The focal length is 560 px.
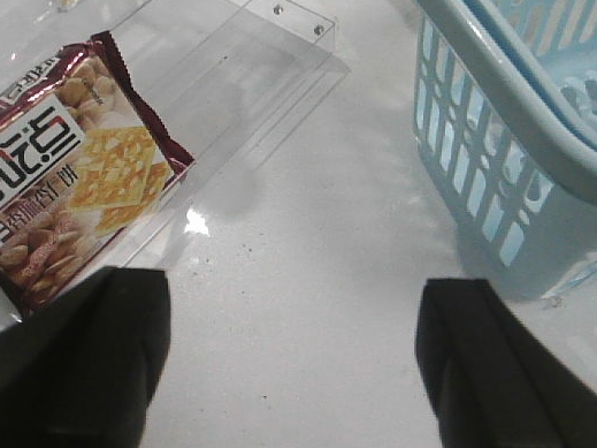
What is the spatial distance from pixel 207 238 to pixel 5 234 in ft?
0.429

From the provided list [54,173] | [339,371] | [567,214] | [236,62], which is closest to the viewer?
[567,214]

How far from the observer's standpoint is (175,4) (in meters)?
0.525

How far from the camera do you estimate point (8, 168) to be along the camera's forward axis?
1.010ft

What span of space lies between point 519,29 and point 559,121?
0.737ft

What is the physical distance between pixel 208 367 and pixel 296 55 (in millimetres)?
274

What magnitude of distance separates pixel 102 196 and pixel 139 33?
0.216 meters

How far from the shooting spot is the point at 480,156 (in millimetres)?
320

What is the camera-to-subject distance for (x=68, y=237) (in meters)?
0.352

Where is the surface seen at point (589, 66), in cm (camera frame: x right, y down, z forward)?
(23.7, -12.9, 45.5)

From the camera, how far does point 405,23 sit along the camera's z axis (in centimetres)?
50.0

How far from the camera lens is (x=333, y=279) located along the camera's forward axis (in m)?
0.387

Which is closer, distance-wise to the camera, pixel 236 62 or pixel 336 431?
pixel 336 431

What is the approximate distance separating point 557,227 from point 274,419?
194 mm

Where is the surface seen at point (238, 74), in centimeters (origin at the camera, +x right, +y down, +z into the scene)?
(-5.2, -12.9, 47.9)

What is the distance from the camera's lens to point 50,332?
86 mm

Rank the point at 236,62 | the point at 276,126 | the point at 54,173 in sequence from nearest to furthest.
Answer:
the point at 54,173 < the point at 276,126 < the point at 236,62

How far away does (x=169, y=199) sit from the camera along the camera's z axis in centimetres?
41.8

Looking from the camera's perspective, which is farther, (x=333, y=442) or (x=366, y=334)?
(x=366, y=334)

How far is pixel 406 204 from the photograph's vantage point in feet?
1.352

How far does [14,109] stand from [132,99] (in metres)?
0.072

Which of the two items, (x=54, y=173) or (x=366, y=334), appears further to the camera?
(x=366, y=334)

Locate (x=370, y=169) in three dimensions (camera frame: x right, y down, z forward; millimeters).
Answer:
(55, -41, 428)
